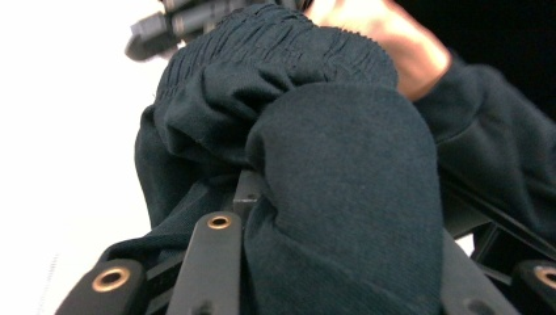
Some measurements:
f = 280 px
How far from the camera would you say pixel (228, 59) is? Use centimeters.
around 10.0 cm

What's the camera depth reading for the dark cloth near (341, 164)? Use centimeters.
around 6.6 cm

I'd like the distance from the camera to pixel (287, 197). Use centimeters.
around 6.6 cm

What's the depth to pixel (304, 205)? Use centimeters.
around 6.4 cm

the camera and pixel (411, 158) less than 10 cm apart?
yes

